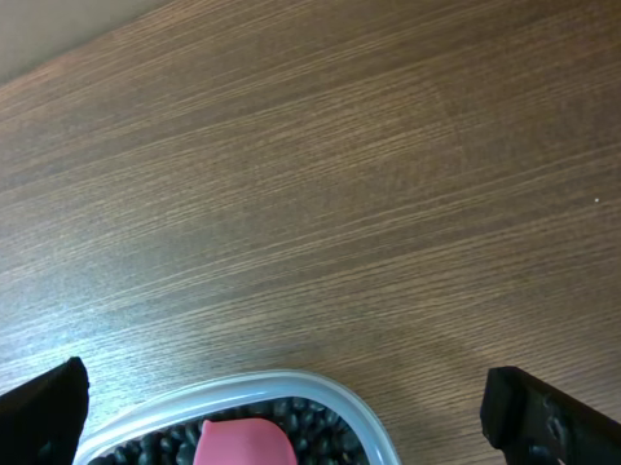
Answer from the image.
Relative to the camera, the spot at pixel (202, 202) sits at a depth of 28.4cm.
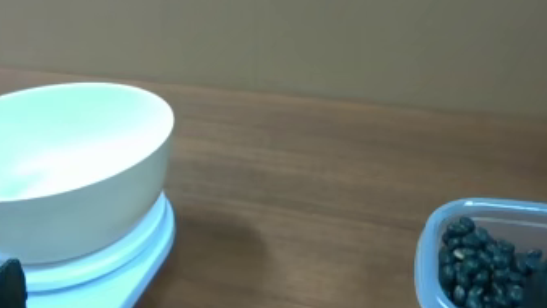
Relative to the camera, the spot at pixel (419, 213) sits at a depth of 43.9cm.
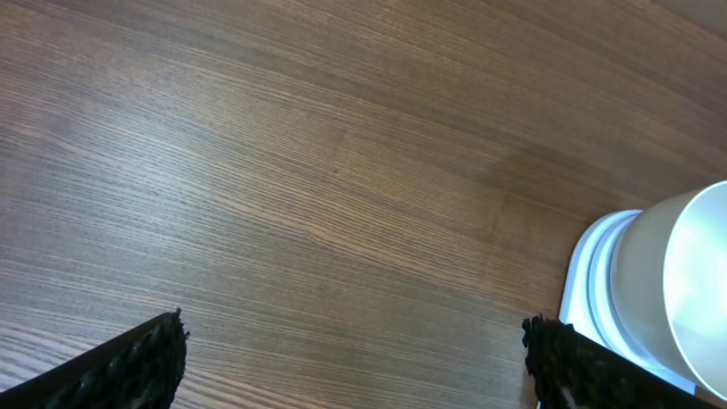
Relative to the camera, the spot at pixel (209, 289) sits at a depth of 28.4cm.
